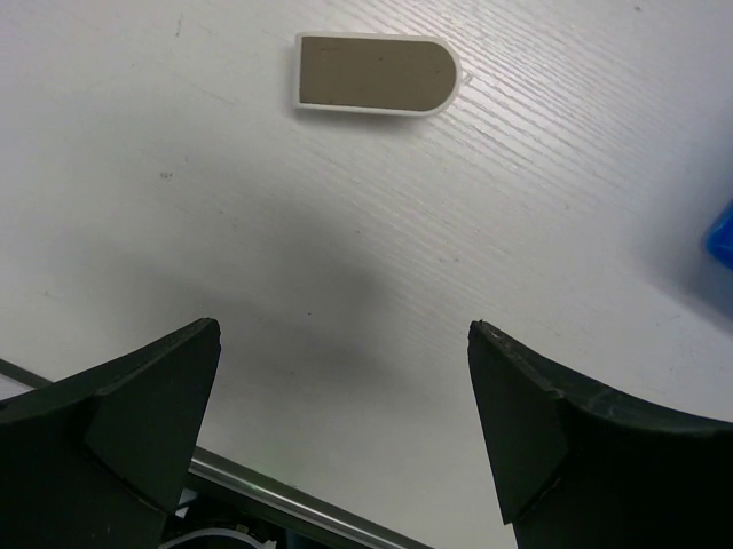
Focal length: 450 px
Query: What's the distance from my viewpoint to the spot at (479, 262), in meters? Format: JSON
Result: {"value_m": 0.221}
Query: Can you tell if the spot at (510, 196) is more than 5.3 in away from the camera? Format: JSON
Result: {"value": true}
